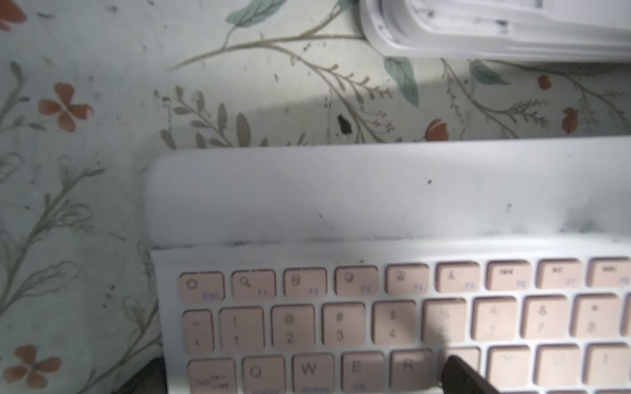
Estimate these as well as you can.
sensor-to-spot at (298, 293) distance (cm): 9.0
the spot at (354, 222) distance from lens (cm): 9.1
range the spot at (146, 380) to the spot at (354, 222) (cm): 7.8
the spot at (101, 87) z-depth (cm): 8.0
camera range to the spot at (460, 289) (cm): 9.5
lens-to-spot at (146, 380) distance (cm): 7.7
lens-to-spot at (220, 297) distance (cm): 8.7
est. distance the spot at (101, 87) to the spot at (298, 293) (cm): 8.3
